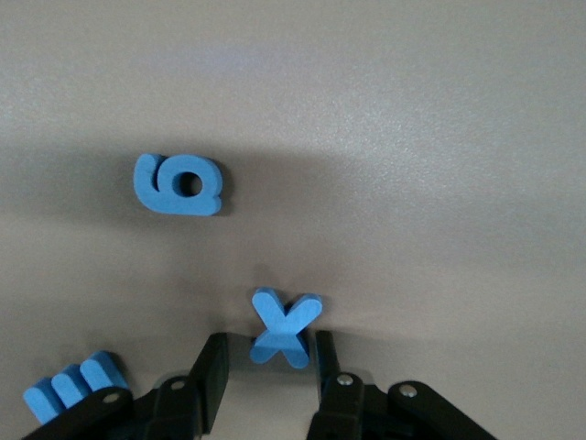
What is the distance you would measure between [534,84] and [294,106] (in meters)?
0.10

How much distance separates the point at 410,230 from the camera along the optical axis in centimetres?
14.7

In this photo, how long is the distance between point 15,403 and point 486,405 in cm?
21.1

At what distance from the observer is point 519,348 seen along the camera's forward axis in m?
0.16

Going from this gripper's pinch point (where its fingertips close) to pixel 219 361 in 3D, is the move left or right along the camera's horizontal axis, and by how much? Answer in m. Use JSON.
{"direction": "left", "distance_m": 0.020}

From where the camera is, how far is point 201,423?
0.391 ft

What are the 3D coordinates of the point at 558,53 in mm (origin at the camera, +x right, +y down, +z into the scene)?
(103, -66, 137)

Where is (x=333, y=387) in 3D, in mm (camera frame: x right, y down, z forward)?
(12, 53, 113)

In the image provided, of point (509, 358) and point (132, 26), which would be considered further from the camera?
point (509, 358)

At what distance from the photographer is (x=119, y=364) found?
0.15 m

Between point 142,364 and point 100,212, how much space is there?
6.8cm

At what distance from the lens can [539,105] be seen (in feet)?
0.46

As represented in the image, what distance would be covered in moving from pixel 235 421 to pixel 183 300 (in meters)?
0.06

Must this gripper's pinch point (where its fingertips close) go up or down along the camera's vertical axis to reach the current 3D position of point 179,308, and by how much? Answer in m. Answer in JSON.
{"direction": "up", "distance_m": 0.023}

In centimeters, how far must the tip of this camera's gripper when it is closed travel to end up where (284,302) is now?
2.9

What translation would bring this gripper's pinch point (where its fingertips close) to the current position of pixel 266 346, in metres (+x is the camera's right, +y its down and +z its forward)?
(-0.001, -0.007, -0.015)

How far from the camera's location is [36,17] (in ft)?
0.43

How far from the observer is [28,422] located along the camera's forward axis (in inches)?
6.20

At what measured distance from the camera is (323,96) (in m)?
0.14

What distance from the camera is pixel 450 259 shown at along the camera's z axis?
0.489 feet

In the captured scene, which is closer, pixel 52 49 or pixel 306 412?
pixel 52 49

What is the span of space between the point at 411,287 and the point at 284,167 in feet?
0.24

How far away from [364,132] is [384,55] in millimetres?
30

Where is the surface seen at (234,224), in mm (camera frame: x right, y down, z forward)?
(-25, 1, 146)
